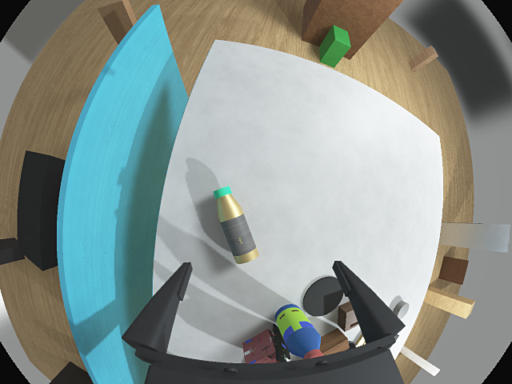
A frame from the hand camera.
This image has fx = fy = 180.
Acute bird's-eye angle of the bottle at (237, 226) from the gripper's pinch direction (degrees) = 69
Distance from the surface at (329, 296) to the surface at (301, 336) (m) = 0.148
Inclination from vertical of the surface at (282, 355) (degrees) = 11
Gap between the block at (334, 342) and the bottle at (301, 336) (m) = 0.093
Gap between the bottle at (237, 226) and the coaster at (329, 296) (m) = 0.145
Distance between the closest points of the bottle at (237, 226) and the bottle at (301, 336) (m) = 0.140
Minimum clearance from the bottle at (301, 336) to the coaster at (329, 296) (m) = 0.008
